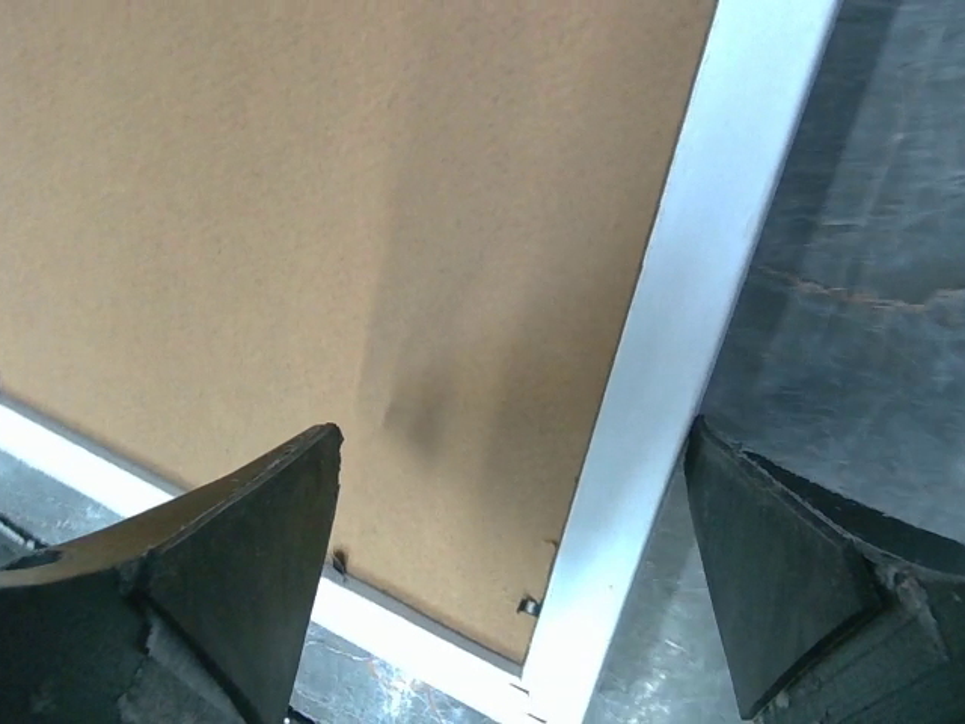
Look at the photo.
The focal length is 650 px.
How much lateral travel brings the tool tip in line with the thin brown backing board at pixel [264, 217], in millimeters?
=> It comes to 69 mm left.
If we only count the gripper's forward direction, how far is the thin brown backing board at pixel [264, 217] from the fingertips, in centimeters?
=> 7 cm.
